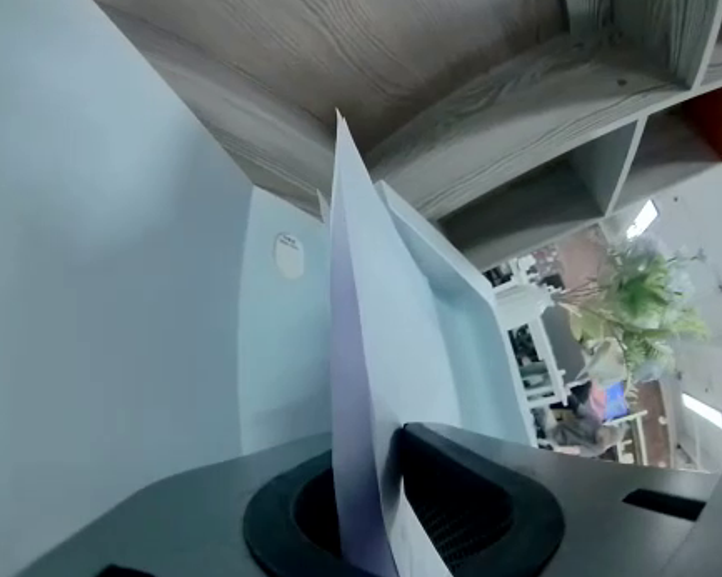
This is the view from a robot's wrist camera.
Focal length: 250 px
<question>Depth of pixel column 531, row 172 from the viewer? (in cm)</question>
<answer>It's about 38.2 cm away.</answer>
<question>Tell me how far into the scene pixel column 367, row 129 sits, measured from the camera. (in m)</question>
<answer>I'd estimate 0.262 m.</answer>
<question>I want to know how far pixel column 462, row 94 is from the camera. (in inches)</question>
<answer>8.7 in or so.</answer>
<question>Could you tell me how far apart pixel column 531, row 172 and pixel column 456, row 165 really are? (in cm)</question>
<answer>28.5 cm or so.</answer>
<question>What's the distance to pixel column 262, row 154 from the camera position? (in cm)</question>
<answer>17.2 cm, roughly.</answer>
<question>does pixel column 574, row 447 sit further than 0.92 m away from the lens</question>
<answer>yes</answer>
